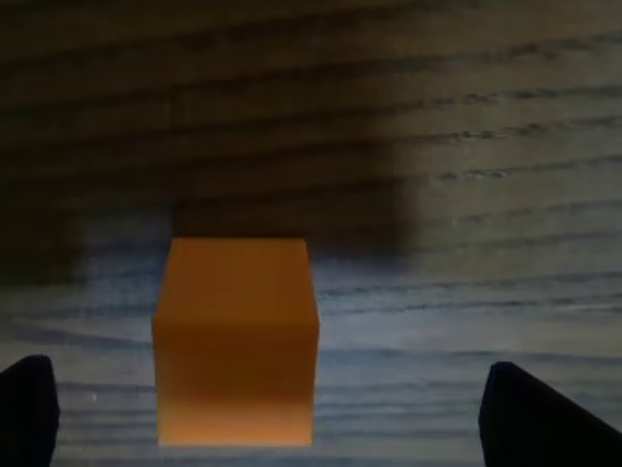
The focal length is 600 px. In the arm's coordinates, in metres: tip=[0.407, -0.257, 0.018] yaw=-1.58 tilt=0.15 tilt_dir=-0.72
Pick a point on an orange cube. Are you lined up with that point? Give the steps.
Orange cube: at (237, 344)
Spot straight below the gripper: (263, 398)
Error right in the picture ≈ -0.004 m
Error up in the picture ≈ 0.012 m
Picture right, in the arm's axes = (cos(yaw), sin(yaw)) = (cos(-1.58), sin(-1.58)) = (-0.009, -1.000)
Picture up, in the arm's axes = (-sin(yaw), cos(yaw)) = (1.000, -0.009)
Move = error right × picture right + error up × picture up = -0.004 × (-0.009, -1.000) + 0.012 × (1.000, -0.009) = (0.012, 0.004) m
New position = tip + move = (0.407, -0.257) + (0.012, 0.004) = (0.419, -0.253) m
Distance to move = √(0.012² + 0.004²) = 0.013 m
Lined up (within 0.02 m)? 0.013 < 0.02, so yes
